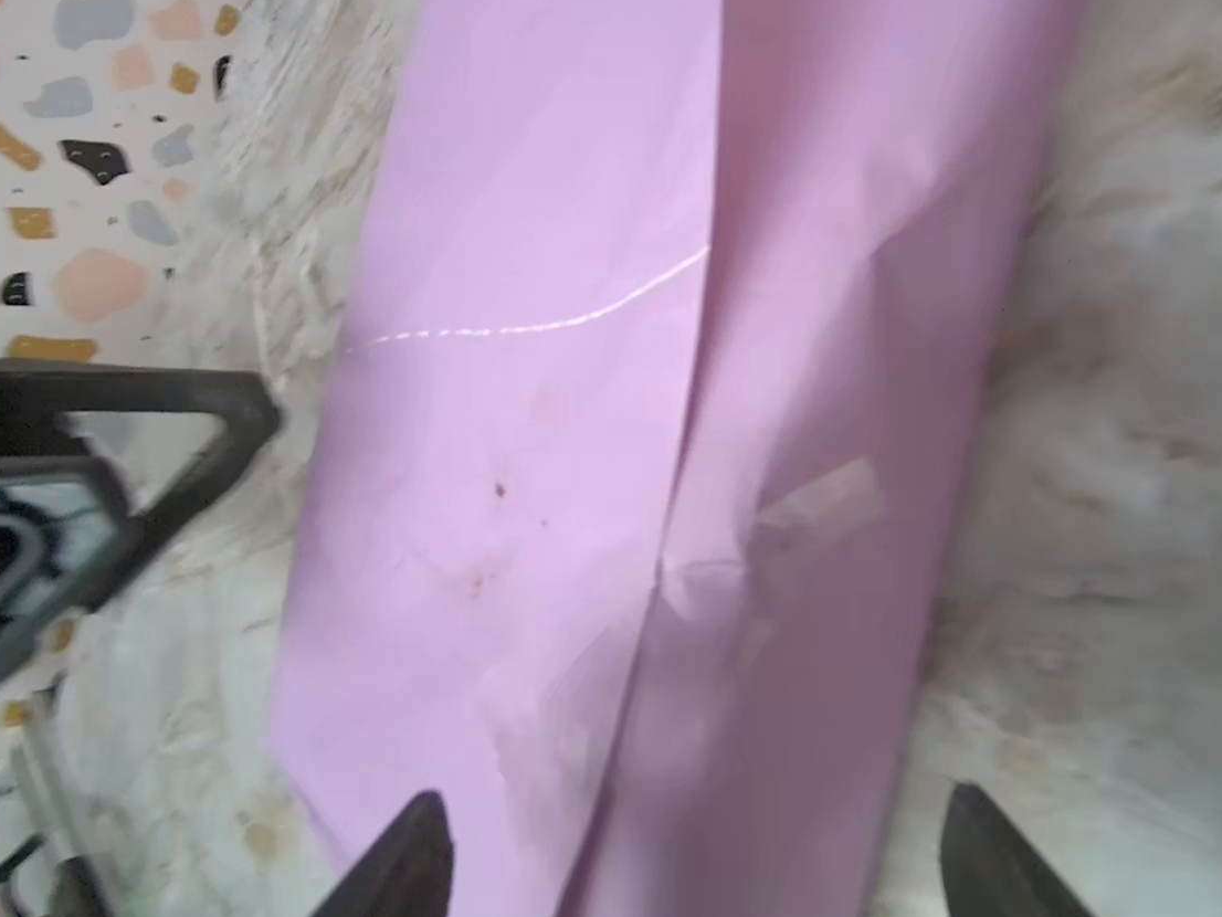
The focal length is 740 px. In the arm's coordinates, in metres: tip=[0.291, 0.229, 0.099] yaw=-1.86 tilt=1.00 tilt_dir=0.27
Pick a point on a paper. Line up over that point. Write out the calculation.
Paper: at (650, 417)
Where the gripper would land: (945, 764)
Error right in the picture ≈ -0.005 m
Error up in the picture ≈ 0.052 m
Picture right, in the arm's axes = (cos(yaw), sin(yaw)) = (cos(-1.86), sin(-1.86)) = (-0.285, -0.958)
Picture up, in the arm's axes = (-sin(yaw), cos(yaw)) = (0.958, -0.285)
Move = error right × picture right + error up × picture up = -0.005 × (-0.285, -0.958) + 0.052 × (0.958, -0.285) = (0.051, -0.010) m
Target = tip + move = (0.291, 0.229) + (0.051, -0.010) = (0.342, 0.219) m
Distance to move = √(0.051² + (-0.010)²) = 0.052 m
Lined up already (within 0.02 m)? 0.052 ≥ 0.02, so no
